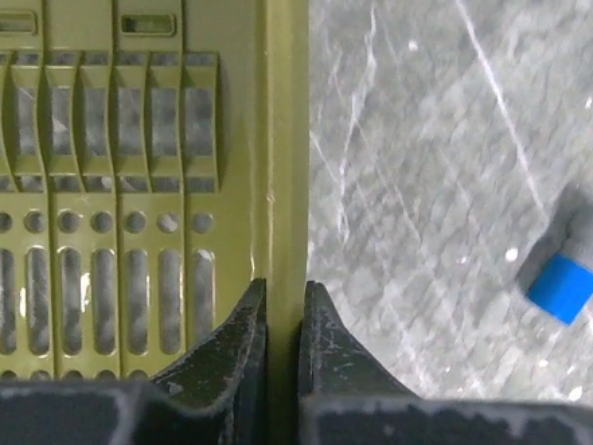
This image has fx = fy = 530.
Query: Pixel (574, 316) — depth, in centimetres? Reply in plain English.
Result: Pixel (574, 316) lies at roughly 28.3 cm from the camera.
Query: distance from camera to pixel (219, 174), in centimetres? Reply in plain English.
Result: From where the picture was taken, pixel (219, 174) is about 24.5 cm away.
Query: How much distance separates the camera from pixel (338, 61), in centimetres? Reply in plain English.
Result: Pixel (338, 61) lies at roughly 28.7 cm from the camera.
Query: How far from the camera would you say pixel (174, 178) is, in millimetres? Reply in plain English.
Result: Pixel (174, 178) appears at a camera distance of 243 mm.
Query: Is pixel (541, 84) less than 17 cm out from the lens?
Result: no
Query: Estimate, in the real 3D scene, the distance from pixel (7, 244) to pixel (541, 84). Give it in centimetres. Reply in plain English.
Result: Between pixel (7, 244) and pixel (541, 84), the distance is 29.1 cm.
